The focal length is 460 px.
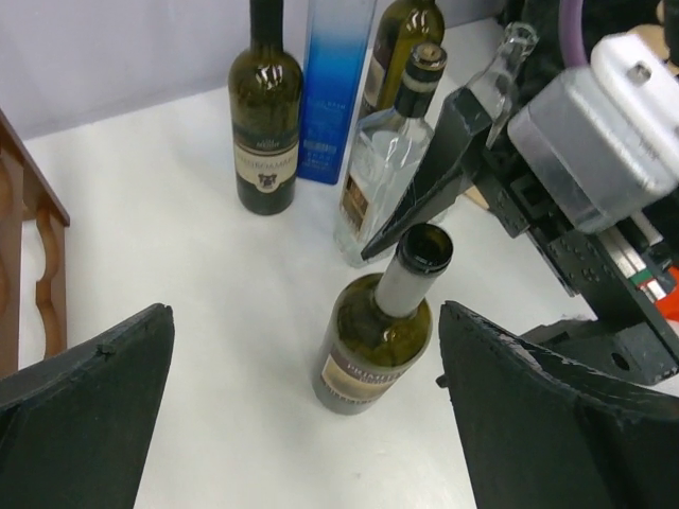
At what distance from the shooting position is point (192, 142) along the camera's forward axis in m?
0.626

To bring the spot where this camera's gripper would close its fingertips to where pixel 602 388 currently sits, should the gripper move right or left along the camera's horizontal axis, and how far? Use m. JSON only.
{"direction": "right", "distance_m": 0.057}

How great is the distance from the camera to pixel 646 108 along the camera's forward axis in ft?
0.459

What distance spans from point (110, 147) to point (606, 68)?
609 mm

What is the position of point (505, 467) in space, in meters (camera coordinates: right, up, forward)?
(0.036, -0.046, 0.100)

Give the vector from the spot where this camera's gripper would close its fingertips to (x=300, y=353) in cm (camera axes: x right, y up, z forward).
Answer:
(-3.2, -9.0, 35.2)

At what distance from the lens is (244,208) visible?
583mm

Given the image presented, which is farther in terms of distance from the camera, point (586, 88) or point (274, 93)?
point (274, 93)

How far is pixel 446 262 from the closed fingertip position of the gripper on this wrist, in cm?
11.9

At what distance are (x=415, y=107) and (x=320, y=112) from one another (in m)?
0.167

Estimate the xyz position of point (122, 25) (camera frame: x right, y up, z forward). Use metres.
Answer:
(-0.271, 0.286, 0.553)

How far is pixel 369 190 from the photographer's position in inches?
17.31

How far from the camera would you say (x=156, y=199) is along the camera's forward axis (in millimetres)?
572

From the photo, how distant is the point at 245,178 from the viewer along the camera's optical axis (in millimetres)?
524

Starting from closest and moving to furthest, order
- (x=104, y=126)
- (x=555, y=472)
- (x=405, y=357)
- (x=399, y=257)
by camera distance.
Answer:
(x=555, y=472) < (x=399, y=257) < (x=405, y=357) < (x=104, y=126)

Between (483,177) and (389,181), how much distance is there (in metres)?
0.170

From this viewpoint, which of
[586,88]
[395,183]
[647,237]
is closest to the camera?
[586,88]

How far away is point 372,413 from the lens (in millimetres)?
481

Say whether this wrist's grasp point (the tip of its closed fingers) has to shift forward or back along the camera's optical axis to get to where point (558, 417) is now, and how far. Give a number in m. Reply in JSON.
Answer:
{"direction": "back", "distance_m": 0.069}

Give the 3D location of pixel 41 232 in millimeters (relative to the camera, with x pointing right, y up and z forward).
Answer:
(-333, 24, 489)

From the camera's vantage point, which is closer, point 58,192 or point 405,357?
point 405,357

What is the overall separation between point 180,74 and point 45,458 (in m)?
0.675

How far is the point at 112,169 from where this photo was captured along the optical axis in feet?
1.922

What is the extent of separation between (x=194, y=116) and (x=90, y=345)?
0.610 m

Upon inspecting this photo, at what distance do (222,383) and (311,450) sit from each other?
0.373ft

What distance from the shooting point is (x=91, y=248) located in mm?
525

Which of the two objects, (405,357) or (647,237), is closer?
(647,237)
